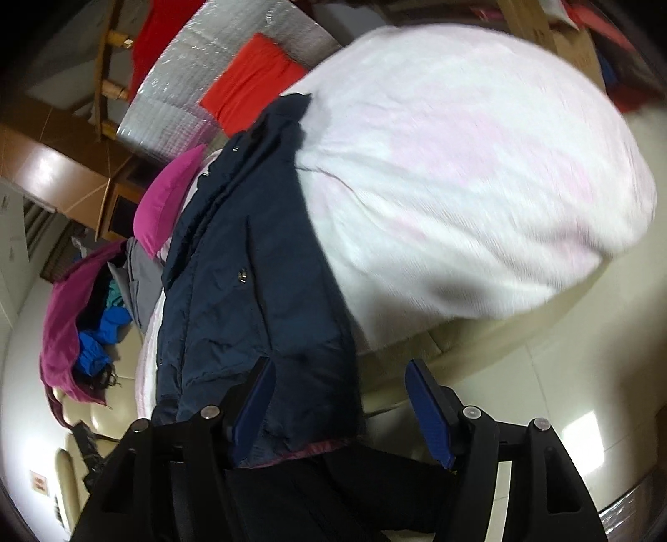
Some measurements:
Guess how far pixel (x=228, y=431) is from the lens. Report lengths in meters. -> About 0.064 m.
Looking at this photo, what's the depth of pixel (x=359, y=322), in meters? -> Close to 0.176 m.
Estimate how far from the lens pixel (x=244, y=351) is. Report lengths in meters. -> 0.207 m, roughly.
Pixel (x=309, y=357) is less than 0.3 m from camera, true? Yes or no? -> yes
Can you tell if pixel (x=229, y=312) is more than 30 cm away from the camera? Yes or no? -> no
